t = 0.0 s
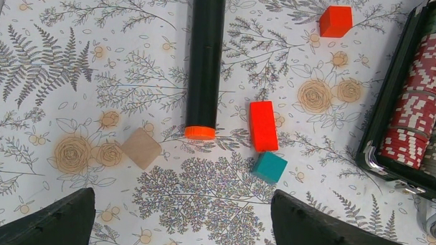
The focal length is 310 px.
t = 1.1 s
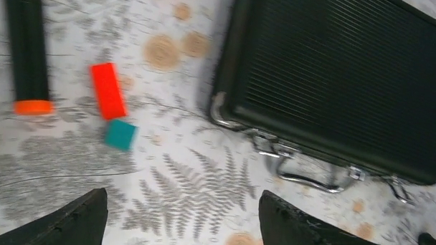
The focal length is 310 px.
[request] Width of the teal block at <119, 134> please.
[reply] 0.027 m
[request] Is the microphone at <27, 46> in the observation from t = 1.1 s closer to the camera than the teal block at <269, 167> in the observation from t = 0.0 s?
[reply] Yes
